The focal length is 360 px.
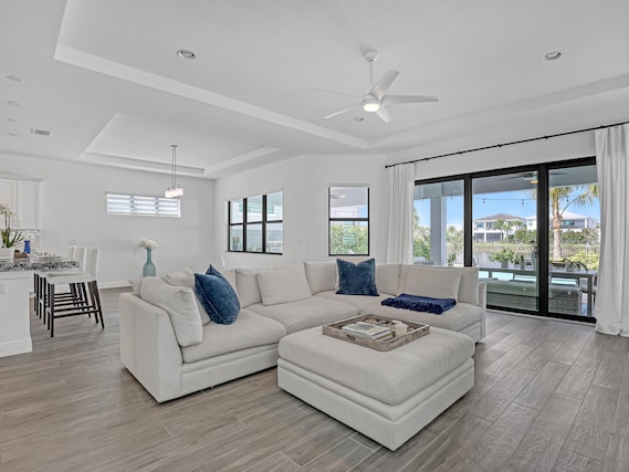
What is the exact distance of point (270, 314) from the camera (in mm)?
3577

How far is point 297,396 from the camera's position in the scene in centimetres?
260

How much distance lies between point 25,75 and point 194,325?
3023 millimetres

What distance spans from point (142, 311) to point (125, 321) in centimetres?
53

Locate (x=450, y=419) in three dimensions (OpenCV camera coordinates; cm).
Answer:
(90, 121, 232)

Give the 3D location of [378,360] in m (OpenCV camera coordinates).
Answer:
(0.41, 0.79, 2.22)

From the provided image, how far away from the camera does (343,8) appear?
2637 mm

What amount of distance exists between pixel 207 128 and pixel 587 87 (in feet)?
15.5

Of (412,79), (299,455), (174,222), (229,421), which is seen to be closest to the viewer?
(299,455)

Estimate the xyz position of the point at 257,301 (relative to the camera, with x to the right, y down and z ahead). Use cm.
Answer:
(-64, 73, 402)

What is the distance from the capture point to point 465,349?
2.59 m

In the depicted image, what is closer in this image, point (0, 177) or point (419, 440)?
point (419, 440)

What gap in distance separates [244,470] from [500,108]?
4818 millimetres

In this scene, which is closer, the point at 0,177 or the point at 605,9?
the point at 605,9

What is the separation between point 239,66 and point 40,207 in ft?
19.2

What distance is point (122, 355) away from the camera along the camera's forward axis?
3279 mm

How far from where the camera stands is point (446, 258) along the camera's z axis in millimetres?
6055

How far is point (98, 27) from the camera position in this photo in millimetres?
2906

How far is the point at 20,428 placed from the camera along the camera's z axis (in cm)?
233

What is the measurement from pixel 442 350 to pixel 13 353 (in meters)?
4.10

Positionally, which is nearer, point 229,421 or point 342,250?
point 229,421

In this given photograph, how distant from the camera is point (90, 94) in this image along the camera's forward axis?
3914mm

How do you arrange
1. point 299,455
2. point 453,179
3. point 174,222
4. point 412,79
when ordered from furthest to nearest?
point 174,222 > point 453,179 > point 412,79 > point 299,455
